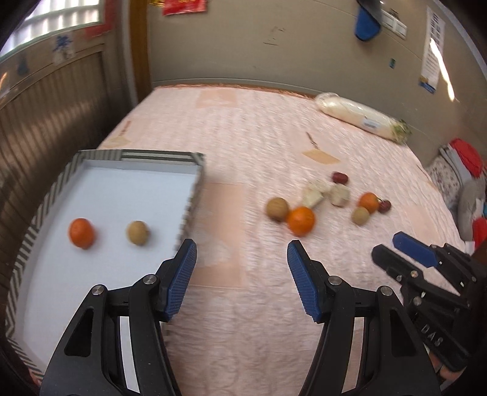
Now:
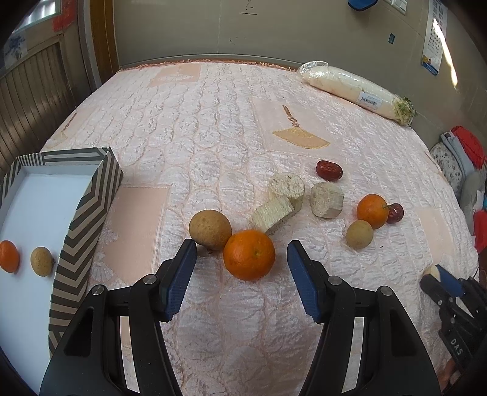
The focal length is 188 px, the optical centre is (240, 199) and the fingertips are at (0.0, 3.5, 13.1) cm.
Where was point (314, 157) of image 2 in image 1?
[330, 170]
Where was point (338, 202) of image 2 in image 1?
[347, 196]
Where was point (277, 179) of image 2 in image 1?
[311, 182]
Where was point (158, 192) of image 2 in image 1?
[237, 187]
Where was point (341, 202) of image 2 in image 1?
[348, 196]
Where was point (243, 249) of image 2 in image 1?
[302, 214]
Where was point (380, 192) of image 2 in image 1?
[375, 192]
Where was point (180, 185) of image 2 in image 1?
[250, 183]
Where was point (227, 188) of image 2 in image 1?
[280, 187]
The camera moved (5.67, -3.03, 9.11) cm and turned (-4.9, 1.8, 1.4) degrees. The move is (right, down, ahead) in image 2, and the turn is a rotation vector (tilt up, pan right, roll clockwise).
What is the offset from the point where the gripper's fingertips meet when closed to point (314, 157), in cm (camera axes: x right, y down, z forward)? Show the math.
Match in image 1: (330, 170)
Lens distortion: small
Corrected for the turn = (330, 170) rotated by (4.9, -1.8, -1.4) degrees = (323, 152)
Parallax in x = 323 - 314 = 9 px, too small to triangulate
Depth by eye ≈ 19.8 cm
Right of the camera ≈ 8.3 cm
Down from the camera ≈ -4.7 cm
From the fingertips = (right, down, depth) - fingertips = (8.3, -4.7, 19.8) - (0.0, 3.5, 13.1) = (8.3, -8.2, 6.7) cm
Between the fingers? no
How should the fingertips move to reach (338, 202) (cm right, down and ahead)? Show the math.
Match in image 1: (347, 196)
Lens distortion: too large to triangulate
Depth by eye ≈ 13.7 cm
Right of the camera ≈ 7.9 cm
Down from the camera ≈ 0.3 cm
From the fingertips = (right, down, depth) - fingertips = (7.9, 0.3, 13.7) - (0.0, 3.5, 13.1) = (7.9, -3.2, 0.6) cm
Between the fingers? no
